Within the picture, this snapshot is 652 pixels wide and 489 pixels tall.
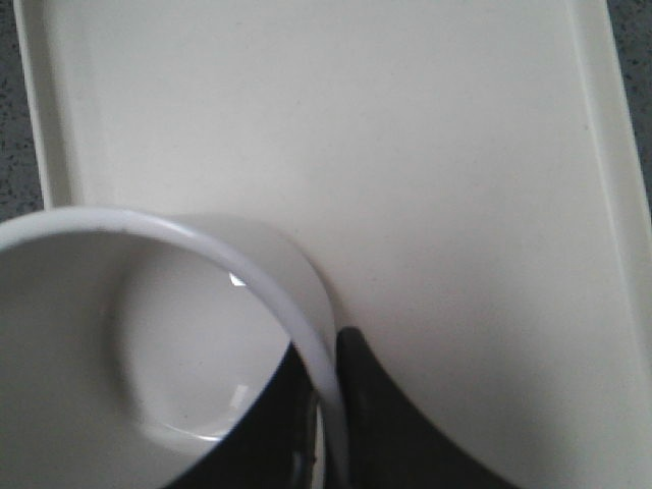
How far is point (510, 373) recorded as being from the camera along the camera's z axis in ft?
0.66

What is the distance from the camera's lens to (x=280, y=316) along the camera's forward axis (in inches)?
3.62

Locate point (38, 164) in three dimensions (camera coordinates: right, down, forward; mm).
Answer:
(-105, -25, 187)

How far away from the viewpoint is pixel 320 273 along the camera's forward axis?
0.641ft

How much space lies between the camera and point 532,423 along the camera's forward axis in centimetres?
20.0

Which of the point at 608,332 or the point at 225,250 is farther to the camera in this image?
the point at 608,332

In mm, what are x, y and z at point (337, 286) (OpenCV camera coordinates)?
(6, 21, 195)

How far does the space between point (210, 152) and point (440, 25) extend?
10.6cm

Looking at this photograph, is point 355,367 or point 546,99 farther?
point 546,99

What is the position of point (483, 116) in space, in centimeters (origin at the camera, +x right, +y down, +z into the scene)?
(6.5, -4.7, 20.5)

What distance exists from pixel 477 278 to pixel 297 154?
0.09 metres

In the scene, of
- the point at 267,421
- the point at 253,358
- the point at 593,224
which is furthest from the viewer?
the point at 593,224

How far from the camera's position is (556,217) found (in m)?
0.21

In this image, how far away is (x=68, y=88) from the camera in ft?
0.62

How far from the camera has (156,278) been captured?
0.572ft

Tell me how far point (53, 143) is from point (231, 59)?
2.89 inches

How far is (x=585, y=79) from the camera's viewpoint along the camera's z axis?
21.0 cm

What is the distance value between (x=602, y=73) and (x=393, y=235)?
110mm

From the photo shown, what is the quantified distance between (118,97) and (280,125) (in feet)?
0.20

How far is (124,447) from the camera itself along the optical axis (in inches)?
6.07

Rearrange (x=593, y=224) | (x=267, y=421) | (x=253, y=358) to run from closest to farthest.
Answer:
(x=267, y=421) < (x=253, y=358) < (x=593, y=224)

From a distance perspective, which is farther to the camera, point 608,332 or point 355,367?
point 608,332

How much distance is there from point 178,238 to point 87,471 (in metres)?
0.09
